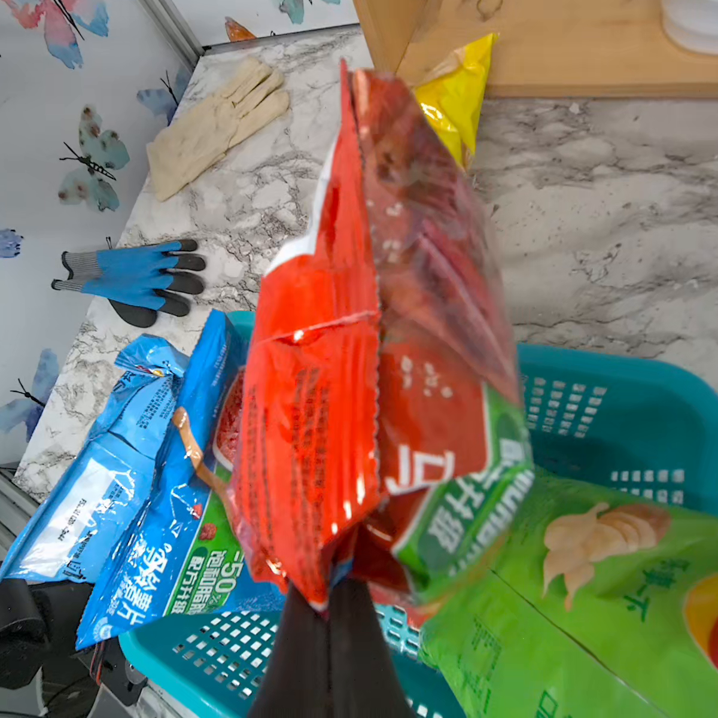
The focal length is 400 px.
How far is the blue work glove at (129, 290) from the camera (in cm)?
54.9
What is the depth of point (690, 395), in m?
0.21
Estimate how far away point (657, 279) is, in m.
0.32
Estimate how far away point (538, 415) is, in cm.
29.1
